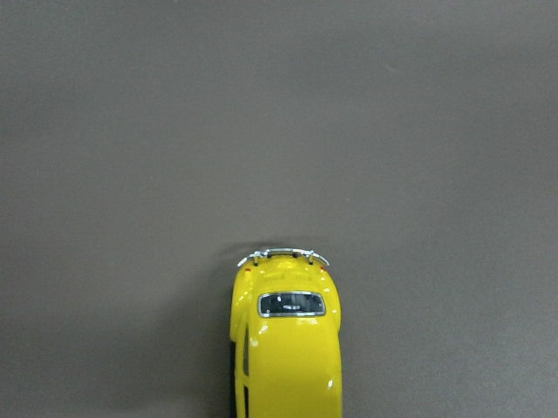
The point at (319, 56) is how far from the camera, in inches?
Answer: 9 inches.
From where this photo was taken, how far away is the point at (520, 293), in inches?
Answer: 8 inches.
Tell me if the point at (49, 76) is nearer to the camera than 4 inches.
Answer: No.
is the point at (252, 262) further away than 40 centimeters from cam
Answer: No.
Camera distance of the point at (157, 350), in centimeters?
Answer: 18 centimeters.
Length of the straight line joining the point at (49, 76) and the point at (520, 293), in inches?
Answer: 10 inches.
